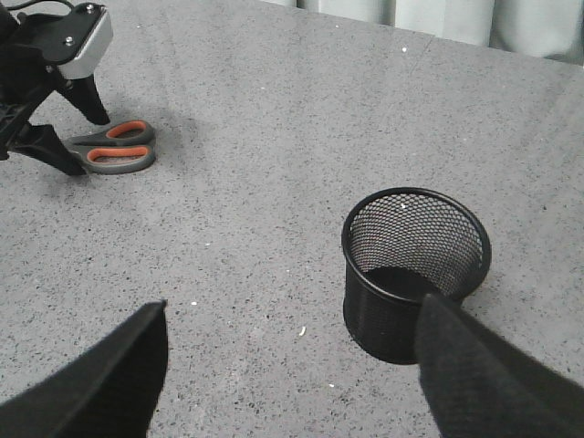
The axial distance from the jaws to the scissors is 375 mm.
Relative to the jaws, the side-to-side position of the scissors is 175 mm left.
